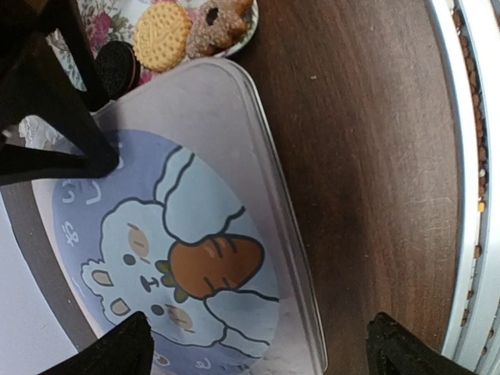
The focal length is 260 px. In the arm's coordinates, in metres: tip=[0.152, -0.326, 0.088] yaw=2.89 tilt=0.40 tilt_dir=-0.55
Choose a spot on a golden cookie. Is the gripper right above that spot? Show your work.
Golden cookie: pixel (164, 26)
Spot straight below the gripper: (273, 307)
Error right in the image ≈ -0.089 m
Error up in the image ≈ 0.139 m
Image right, in the arm's axes = (cos(yaw), sin(yaw)) = (cos(2.89), sin(2.89)) = (-0.969, 0.249)
Image up, in the arm's axes = (-sin(yaw), cos(yaw)) = (-0.249, -0.969)
Move = error right * image right + error up * image up = -0.089 * (-0.969, 0.249) + 0.139 * (-0.249, -0.969) = (0.052, -0.157) m
Target = tip + move = (0.152, -0.326) + (0.052, -0.157) = (0.204, -0.483) m
Length of the move = sqrt(0.052^2 + (-0.157)^2) = 0.165 m
Lined up (within 0.02 m)? 0.165 >= 0.02, so no
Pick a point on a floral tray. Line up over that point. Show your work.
Floral tray: pixel (110, 19)
Spot straight below the gripper: (273, 307)
Error right in the image ≈ -0.159 m
Error up in the image ≈ 0.168 m
Image right, in the arm's axes = (cos(yaw), sin(yaw)) = (cos(2.89), sin(2.89)) = (-0.969, 0.249)
Image up, in the arm's axes = (-sin(yaw), cos(yaw)) = (-0.249, -0.969)
Move = error right * image right + error up * image up = -0.159 * (-0.969, 0.249) + 0.168 * (-0.249, -0.969) = (0.112, -0.202) m
Target = tip + move = (0.152, -0.326) + (0.112, -0.202) = (0.264, -0.528) m
Length of the move = sqrt(0.112^2 + (-0.202)^2) = 0.231 m
Lined up before the move (within 0.02 m)? 0.231 >= 0.02, so no
